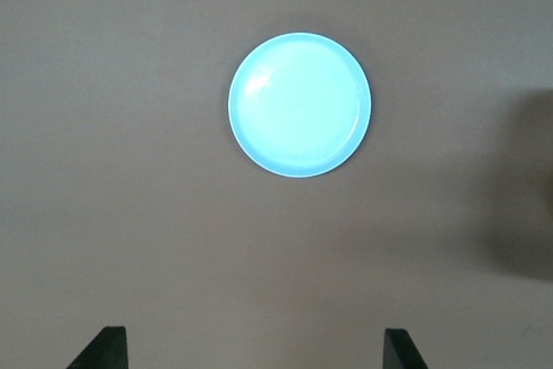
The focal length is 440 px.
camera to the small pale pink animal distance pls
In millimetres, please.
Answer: Not in frame.
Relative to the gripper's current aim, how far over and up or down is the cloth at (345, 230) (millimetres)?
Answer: Not visible.
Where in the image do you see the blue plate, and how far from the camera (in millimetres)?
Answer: (298, 105), 578 millimeters
